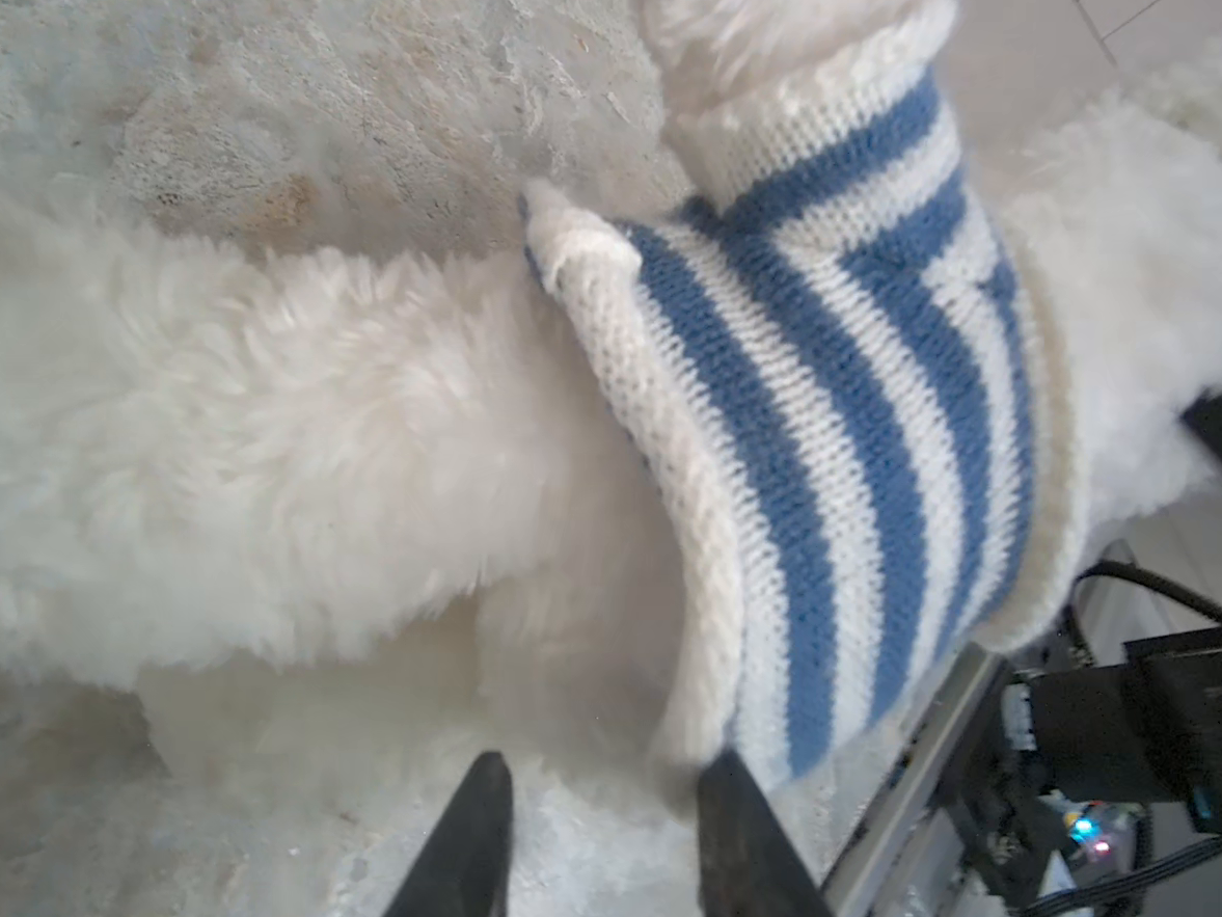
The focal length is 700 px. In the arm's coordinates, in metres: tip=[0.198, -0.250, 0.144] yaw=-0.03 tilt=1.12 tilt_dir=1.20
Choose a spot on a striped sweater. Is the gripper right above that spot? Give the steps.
Striped sweater: at (807, 322)
Going straight down, the gripper lands at: (299, 820)
Offset right in the picture: about 0.009 m
Offset up in the picture: about 0.053 m
Picture right, in the arm's axes = (cos(yaw), sin(yaw)) = (cos(-0.03), sin(-0.03)) = (1.000, -0.030)
Picture up, in the arm's axes = (-sin(yaw), cos(yaw)) = (0.030, 1.000)
Move = offset right * picture right + offset up * picture up = 0.009 * (1.000, -0.030) + 0.053 * (0.030, 1.000) = (0.011, 0.053) m
Target = tip + move = (0.198, -0.250) + (0.011, 0.053) = (0.209, -0.197) m
Length of the move = sqrt(0.011^2 + 0.053^2) = 0.054 m
Lined up (within 0.02 m)? 0.054 >= 0.02, so no
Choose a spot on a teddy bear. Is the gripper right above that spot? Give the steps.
Teddy bear: at (752, 442)
Going straight down, the gripper lands at: (299, 820)
Offset right in the picture: about 0.002 m
Offset up in the picture: about 0.035 m
Picture right, in the arm's axes = (cos(yaw), sin(yaw)) = (cos(-0.03), sin(-0.03)) = (1.000, -0.030)
Picture up, in the arm's axes = (-sin(yaw), cos(yaw)) = (0.030, 1.000)
Move = offset right * picture right + offset up * picture up = 0.002 * (1.000, -0.030) + 0.035 * (0.030, 1.000) = (0.003, 0.035) m
Target = tip + move = (0.198, -0.250) + (0.003, 0.035) = (0.201, -0.215) m
Length of the move = sqrt(0.003^2 + 0.035^2) = 0.035 m
Lined up (within 0.02 m)? 0.035 >= 0.02, so no
